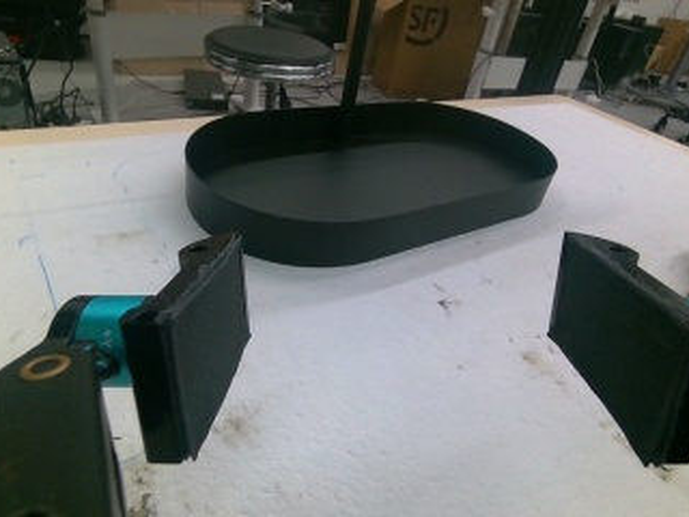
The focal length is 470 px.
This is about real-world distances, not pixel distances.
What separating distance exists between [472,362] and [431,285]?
0.185ft

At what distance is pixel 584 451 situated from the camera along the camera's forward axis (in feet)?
0.62

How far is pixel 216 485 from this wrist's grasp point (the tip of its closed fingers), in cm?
10.0

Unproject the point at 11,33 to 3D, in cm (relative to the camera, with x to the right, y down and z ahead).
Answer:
(-151.4, -102.6, 216.5)

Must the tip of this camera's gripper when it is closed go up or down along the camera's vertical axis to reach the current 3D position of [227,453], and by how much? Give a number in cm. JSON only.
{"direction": "down", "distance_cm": 6.2}

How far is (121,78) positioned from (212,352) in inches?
98.90

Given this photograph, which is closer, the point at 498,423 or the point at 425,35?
the point at 498,423

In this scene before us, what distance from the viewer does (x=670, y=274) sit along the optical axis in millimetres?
315

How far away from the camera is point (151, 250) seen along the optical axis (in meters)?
0.25

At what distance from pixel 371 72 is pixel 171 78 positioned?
1.13 m

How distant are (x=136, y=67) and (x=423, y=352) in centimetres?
247.5

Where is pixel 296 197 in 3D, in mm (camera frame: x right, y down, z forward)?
(-33, -42, 319)

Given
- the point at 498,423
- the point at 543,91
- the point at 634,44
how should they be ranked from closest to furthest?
1. the point at 498,423
2. the point at 543,91
3. the point at 634,44

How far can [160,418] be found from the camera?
0.245 feet

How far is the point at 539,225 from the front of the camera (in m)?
0.34

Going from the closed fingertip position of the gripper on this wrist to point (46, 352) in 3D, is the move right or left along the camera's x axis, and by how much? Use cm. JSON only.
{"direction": "left", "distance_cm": 5.6}

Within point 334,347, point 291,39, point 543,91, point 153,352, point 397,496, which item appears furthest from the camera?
point 543,91

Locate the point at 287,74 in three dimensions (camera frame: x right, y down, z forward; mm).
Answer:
(-129, -418, 1065)

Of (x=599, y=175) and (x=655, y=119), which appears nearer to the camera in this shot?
(x=599, y=175)

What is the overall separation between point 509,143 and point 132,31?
5.253ft

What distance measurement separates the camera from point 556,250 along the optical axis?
31.5cm

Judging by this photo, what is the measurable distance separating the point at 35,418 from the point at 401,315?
0.644ft

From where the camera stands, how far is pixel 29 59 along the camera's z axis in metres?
2.23

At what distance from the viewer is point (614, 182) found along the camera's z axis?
438mm

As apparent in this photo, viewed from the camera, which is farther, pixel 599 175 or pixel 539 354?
pixel 599 175

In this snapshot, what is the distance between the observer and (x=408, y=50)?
8.181 ft

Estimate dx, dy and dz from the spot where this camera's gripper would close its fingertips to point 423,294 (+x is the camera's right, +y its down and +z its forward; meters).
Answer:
(0.030, 0.012, 0.143)
